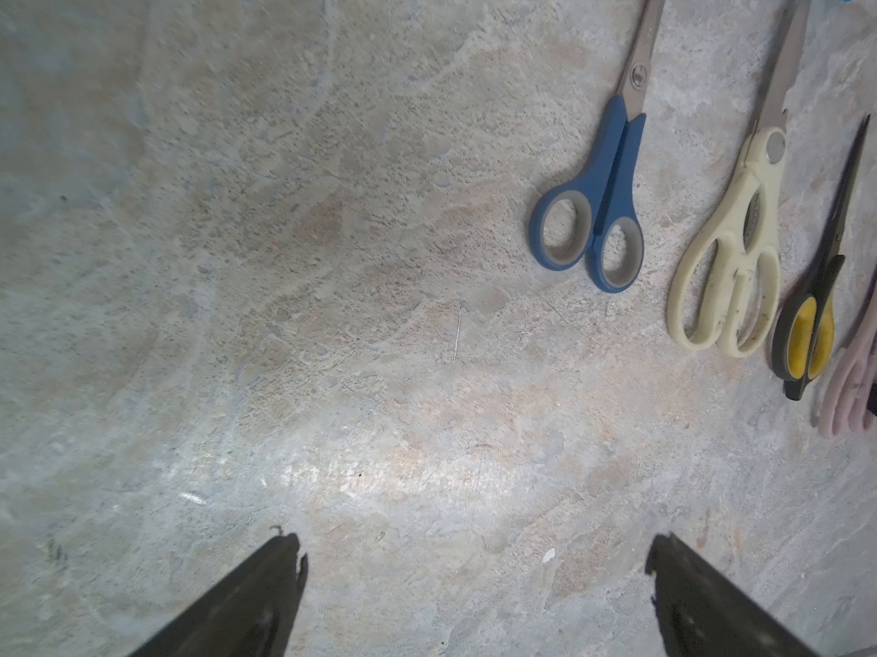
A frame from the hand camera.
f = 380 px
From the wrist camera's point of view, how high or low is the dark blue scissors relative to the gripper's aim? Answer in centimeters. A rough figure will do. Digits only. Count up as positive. 7
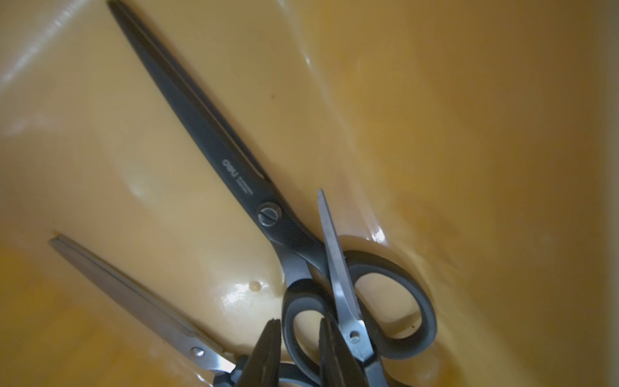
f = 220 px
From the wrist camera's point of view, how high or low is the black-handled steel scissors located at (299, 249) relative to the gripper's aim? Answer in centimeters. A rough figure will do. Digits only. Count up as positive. 3
